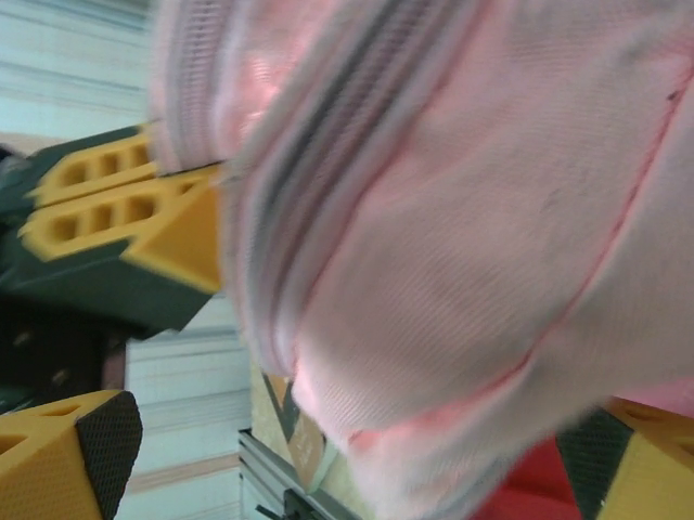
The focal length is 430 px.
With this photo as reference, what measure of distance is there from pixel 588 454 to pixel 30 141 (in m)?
0.769

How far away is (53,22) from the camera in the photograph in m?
0.609

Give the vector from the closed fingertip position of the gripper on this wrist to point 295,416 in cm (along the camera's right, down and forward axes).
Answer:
(-7.1, 17.1, 46.0)

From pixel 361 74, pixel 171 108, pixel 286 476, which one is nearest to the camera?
pixel 361 74

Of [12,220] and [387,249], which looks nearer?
[387,249]

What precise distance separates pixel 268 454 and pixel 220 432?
122 mm

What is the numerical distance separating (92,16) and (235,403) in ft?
2.147

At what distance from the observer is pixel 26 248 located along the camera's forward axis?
112 mm

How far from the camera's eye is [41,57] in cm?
60.7

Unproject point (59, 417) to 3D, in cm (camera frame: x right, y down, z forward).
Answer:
(-5.3, 2.9, 7.7)

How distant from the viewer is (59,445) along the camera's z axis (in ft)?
0.231

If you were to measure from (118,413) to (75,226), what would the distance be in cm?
5.7

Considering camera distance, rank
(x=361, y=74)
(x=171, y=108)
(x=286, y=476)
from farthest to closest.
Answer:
(x=286, y=476)
(x=171, y=108)
(x=361, y=74)

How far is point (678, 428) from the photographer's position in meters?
0.073

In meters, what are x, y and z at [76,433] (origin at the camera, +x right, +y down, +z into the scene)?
(-0.049, 0.031, 0.075)

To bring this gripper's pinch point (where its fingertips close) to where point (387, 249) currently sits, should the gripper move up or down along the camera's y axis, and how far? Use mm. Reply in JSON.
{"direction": "up", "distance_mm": 37}

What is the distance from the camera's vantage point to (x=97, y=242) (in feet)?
0.355

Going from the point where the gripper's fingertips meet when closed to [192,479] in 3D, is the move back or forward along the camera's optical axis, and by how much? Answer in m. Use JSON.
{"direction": "forward", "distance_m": 0.597}

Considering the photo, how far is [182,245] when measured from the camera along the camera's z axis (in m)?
0.108

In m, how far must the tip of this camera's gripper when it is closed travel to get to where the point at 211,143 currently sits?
0.075

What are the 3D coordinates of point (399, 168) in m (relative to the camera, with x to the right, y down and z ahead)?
(0.009, -0.016, 0.074)

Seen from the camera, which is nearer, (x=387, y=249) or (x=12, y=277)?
(x=387, y=249)

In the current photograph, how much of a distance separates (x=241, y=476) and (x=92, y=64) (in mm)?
714

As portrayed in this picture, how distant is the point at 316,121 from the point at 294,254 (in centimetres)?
2.6

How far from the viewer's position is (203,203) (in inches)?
4.33

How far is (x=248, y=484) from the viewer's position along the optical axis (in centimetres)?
72.3
